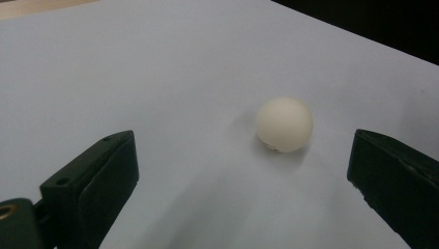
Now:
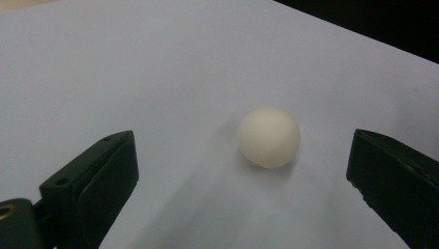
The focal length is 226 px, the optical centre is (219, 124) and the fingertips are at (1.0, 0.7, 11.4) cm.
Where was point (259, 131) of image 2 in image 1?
[276, 117]
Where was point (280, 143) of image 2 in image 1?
[295, 129]
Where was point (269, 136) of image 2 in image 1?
[285, 121]
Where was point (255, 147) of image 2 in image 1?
[272, 131]
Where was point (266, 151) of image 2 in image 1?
[282, 136]
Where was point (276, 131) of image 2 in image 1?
[292, 117]
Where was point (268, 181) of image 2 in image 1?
[282, 164]
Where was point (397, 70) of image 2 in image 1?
[403, 72]
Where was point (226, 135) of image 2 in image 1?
[241, 126]
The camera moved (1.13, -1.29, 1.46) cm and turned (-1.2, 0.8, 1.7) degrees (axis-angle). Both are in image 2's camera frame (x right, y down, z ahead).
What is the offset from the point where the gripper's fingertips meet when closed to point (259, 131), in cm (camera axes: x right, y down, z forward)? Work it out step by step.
Match in image 1: (276, 117)
Lens distortion: small
With the camera's turn undone = (276, 117) rotated by (1.2, -0.8, -1.7) degrees = (272, 111)
Shift in y = 111 - 131 = -20 px
Pixels from centre = 111 - 124 = -13 px
Depth = (focal length * move down - pixels from centre * move ahead) / shift = (226 * (-1.29) - (-13) * 1.46) / (-20) = (-291.54 - (-18.98)) / (-20) = -272.56 / (-20) = 13.6 cm
Right of the camera = (x - centre x) * depth / focal length = (259 - 219) * 13.6 / 226 = 2.4 cm
Down from the camera = (y - centre y) * depth / focal length = (131 - 124) * 13.6 / 226 = 0.4 cm
Offset = (right, down, depth) - fingertips = (2.4, 0.4, 13.6) - (1.0, 0.7, 11.4) = (1.4, -0.3, 2.2) cm
Between the fingers? no
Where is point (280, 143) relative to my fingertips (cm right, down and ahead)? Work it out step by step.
Match in image 1: (295, 129)
Lens distortion: small
With the camera's turn undone = (295, 129) rotated by (1.2, -0.8, -1.7) degrees = (292, 122)
Shift in y = 122 - 143 = -21 px
Pixels from centre = 122 - 124 = -2 px
Depth = (focal length * move down - pixels from centre * move ahead) / shift = (226 * (-1.29) - (-2) * 1.46) / (-21) = (-291.54 - (-2.92)) / (-21) = -288.62 / (-21) = 13.7 cm
Right of the camera = (x - centre x) * depth / focal length = (280 - 219) * 13.7 / 226 = 3.7 cm
Down from the camera = (y - centre y) * depth / focal length = (143 - 124) * 13.7 / 226 = 1.2 cm
Offset = (right, down, depth) - fingertips = (3.7, 1.2, 13.7) - (1.0, 0.7, 11.4) = (2.7, 0.5, 2.3) cm
Between the fingers? no
